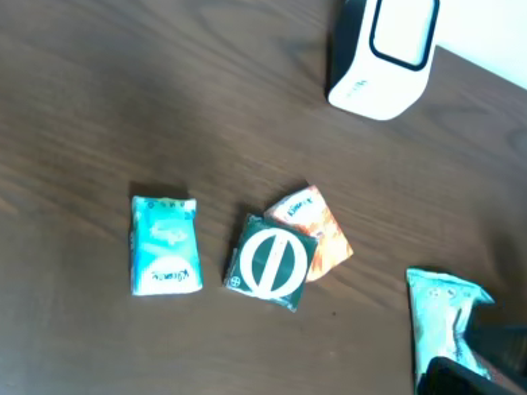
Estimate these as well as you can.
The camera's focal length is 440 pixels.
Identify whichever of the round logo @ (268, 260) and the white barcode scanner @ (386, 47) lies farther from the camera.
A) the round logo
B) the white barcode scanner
B
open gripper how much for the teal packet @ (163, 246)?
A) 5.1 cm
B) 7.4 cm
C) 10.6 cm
A
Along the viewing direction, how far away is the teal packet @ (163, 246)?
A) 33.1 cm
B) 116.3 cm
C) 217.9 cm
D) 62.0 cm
A
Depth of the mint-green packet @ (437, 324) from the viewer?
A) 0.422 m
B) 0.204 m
A
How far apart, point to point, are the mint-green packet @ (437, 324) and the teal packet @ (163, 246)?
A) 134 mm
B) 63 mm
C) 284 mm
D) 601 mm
C
